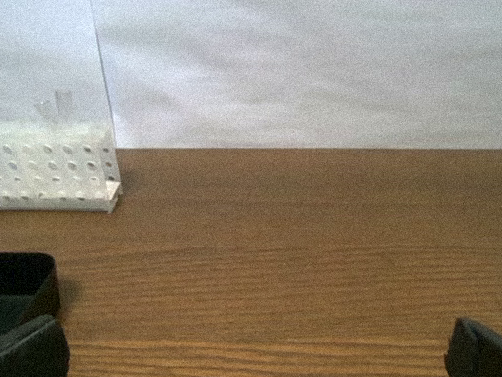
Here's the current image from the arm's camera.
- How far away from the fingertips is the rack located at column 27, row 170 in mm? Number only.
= 443
